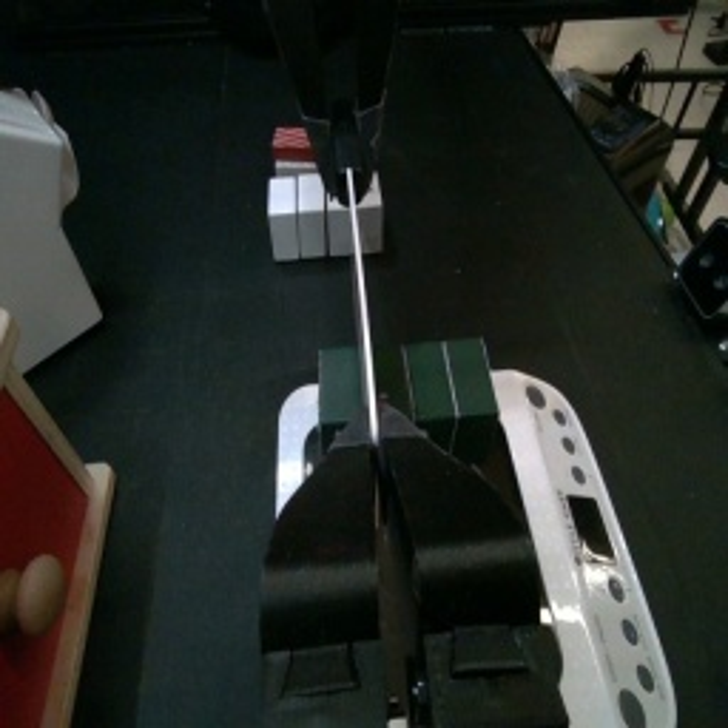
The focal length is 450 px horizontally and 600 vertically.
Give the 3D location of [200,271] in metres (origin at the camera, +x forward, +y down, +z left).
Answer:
(0.362, -0.058, 0.135)

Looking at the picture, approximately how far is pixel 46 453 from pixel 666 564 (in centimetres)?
33.0

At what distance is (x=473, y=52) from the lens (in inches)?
23.40

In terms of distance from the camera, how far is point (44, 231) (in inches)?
10.63

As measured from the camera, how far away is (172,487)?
261 mm

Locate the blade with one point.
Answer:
(356, 257)

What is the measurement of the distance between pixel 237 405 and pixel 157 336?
8.3cm

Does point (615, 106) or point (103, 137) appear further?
point (615, 106)

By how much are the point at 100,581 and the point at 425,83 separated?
1.693 ft

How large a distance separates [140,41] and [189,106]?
17.6 centimetres

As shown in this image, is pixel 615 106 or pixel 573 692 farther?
pixel 615 106

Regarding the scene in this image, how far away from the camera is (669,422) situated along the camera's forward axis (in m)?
0.301

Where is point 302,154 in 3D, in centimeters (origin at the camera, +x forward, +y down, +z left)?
(41.3, -14.8, 5.8)

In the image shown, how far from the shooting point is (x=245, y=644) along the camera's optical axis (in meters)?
0.218

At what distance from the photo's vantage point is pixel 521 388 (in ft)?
0.930

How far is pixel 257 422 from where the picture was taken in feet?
0.942

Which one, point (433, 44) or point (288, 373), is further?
point (433, 44)

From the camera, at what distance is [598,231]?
40.8 cm
